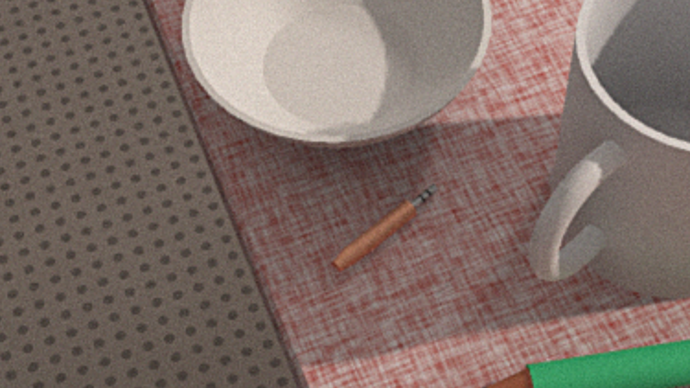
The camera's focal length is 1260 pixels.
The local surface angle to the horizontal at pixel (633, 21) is 90 degrees.
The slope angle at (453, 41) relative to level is 47 degrees.
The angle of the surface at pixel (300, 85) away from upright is 90 degrees.
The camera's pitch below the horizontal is 57 degrees.
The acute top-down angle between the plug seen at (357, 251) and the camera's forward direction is 53 degrees.
